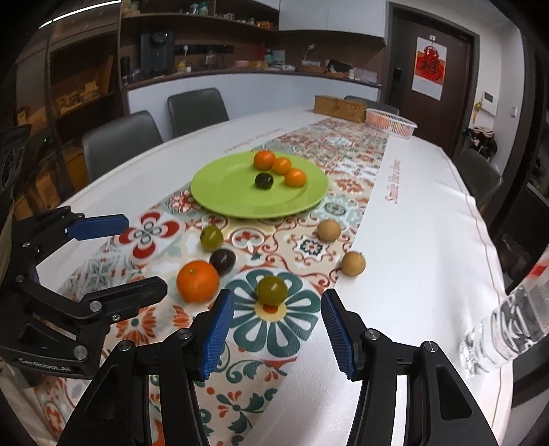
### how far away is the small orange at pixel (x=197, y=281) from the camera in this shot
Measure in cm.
roughly 16.9 cm

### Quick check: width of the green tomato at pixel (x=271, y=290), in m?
roughly 0.027 m

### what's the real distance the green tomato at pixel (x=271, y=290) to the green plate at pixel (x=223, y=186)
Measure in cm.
roughly 21.6 cm

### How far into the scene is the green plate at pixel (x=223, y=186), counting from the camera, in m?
roughly 0.330 m

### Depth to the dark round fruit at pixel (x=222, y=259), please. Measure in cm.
roughly 20.0 cm

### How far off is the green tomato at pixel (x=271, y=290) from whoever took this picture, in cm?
roughly 17.5 cm

